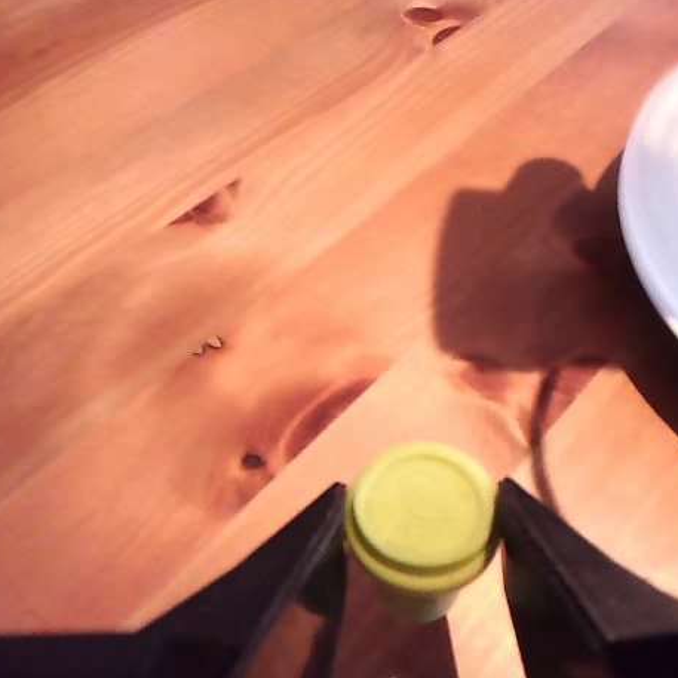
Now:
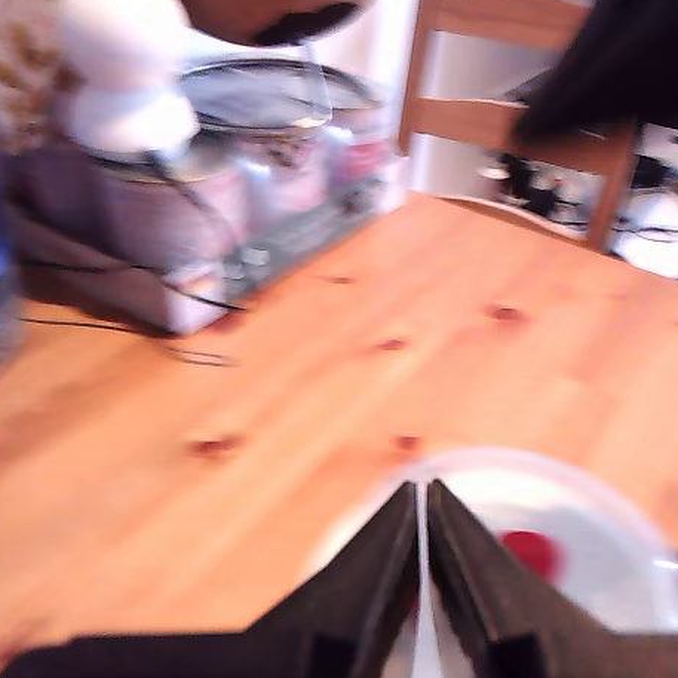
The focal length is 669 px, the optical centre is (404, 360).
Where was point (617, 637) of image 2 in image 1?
on the gripper
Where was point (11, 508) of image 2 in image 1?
[161, 60]
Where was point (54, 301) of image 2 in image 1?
out of view
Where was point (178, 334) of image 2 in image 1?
out of view
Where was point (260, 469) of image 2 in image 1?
[490, 46]
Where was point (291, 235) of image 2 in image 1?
out of view
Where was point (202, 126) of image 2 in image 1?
out of view
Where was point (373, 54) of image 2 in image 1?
out of view
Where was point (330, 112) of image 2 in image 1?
out of view
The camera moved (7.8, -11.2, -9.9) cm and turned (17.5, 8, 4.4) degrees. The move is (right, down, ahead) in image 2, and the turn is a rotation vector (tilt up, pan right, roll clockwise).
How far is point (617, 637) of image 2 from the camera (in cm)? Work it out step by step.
Same point in image 1: it moves with the camera, so can't triangulate
Estimated depth ≈ 5.7 cm
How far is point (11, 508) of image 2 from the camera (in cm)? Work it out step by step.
Same point in image 1: (161, 60)
Lens distortion: small
Corrected for the turn = (161, 60) rotated by (-17.5, -8, -4.4) degrees = (59, 293)
Parallax in y = 293 - 508 = -215 px
Pixels from centre = 293 - 360 = -67 px
Depth = (focal length * move down - pixels from centre * move ahead) / parallax = (669 * (-11.2) - (-67) * (-9.9)) / (-215) = (-7492.8 - 663.3) / (-215) = -8156.1 / (-215) = 37.9 cm
